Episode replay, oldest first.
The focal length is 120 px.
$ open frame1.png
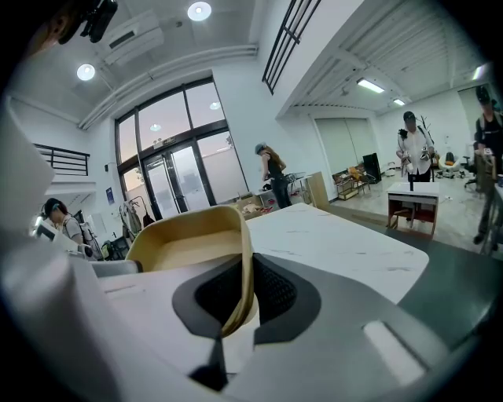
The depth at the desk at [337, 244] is 0.3 m.
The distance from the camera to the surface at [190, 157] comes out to 2.9 m.
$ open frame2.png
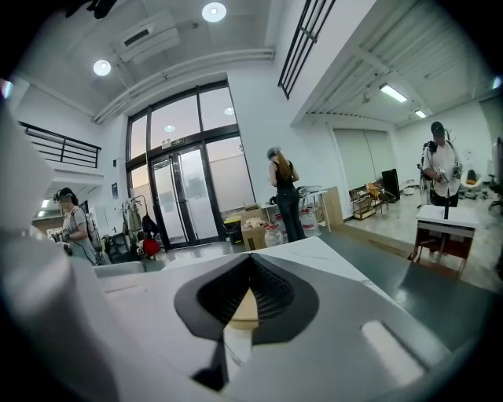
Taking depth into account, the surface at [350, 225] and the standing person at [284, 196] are 2.1 m apart.
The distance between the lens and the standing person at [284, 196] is 1.6 m.
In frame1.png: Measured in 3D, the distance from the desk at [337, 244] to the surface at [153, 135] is 4.3 m.
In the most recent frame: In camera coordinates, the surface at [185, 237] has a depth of 2.8 m.
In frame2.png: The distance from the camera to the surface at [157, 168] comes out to 2.7 m.
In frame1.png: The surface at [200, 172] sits 2.9 m from the camera.
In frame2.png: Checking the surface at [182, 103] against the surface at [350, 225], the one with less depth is the surface at [350, 225].
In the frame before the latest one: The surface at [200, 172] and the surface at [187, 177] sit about 0.4 m from each other.
